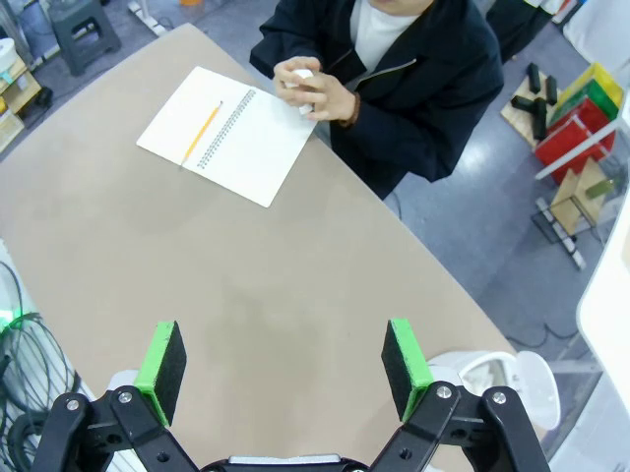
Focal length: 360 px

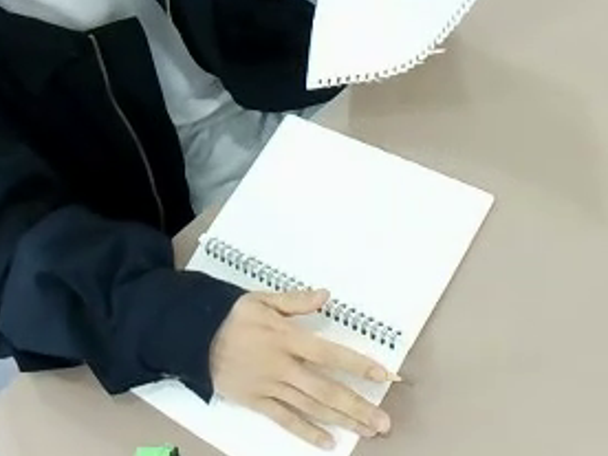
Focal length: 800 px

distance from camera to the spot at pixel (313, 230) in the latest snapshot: 0.66 m.
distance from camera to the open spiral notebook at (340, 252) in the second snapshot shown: 0.64 m.
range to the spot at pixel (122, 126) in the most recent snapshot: 0.76 m.
